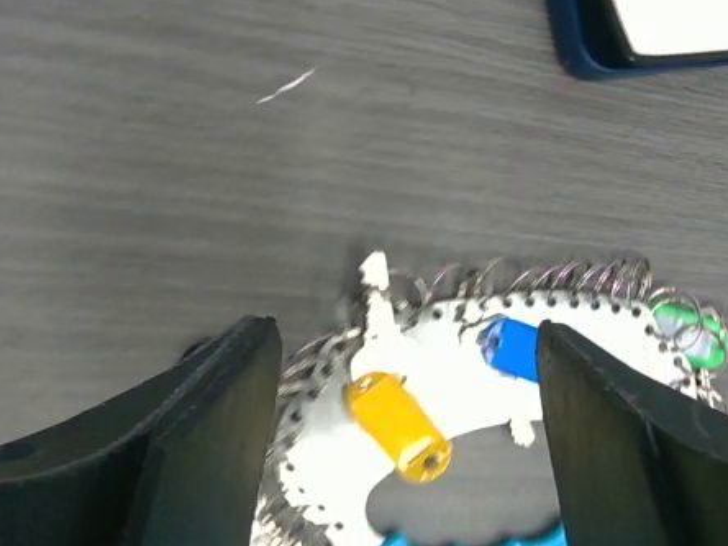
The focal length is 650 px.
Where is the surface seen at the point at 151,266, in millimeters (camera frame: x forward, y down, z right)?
(225, -2, -72)

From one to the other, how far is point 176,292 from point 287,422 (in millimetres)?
60

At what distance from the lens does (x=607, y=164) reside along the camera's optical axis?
0.259 m

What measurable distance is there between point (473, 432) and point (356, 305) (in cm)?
6.7

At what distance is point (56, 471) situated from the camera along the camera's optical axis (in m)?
0.071

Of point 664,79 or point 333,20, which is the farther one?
point 664,79

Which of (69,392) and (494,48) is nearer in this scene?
(69,392)

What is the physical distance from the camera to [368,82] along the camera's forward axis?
240mm

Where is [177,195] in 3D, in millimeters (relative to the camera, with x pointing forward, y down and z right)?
(227, -27, -64)

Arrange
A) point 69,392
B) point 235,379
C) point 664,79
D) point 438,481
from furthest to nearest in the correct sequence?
point 664,79
point 438,481
point 69,392
point 235,379

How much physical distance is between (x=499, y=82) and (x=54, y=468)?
0.220 metres

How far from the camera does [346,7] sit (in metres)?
0.238

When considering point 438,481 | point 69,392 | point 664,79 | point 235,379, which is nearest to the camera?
point 235,379

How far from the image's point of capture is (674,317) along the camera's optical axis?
0.264 m

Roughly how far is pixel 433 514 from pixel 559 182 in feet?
0.455

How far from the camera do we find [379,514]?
24.0cm

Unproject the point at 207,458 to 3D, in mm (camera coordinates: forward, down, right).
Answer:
(103, 29, -24)

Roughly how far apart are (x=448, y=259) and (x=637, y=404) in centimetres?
15.7

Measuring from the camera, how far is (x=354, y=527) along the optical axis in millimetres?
236

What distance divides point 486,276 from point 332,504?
0.334 ft

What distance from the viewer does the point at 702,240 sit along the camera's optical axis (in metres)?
0.267

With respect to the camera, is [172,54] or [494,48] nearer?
[172,54]

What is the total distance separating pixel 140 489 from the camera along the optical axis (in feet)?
0.260
